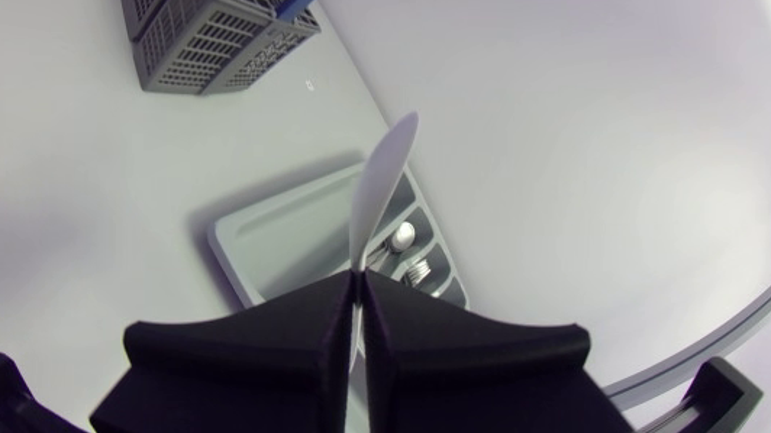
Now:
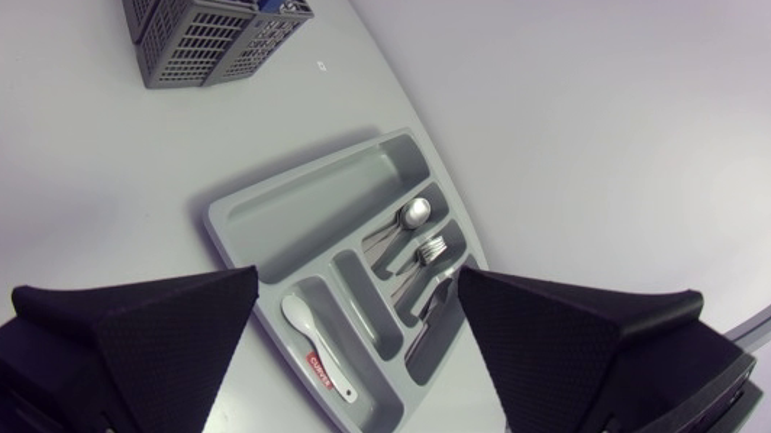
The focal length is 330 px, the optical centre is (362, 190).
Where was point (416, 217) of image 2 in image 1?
[402, 241]
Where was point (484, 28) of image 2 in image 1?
[466, 56]
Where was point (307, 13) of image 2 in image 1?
[315, 28]
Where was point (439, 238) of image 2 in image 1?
[424, 261]
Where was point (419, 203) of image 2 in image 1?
[405, 227]
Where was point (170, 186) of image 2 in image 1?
[168, 198]
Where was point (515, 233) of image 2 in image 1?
[491, 257]
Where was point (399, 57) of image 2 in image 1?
[379, 81]
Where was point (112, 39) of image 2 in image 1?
[108, 33]
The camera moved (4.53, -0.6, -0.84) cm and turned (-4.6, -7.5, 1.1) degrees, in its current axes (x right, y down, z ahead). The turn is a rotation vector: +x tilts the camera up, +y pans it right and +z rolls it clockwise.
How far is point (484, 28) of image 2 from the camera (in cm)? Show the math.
In image 1: (466, 56)
Lens distortion: too large to triangulate
Depth ~ 60.2 cm
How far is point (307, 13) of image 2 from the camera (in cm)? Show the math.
In image 1: (315, 28)
Lens distortion: too large to triangulate
Depth ~ 29.9 cm
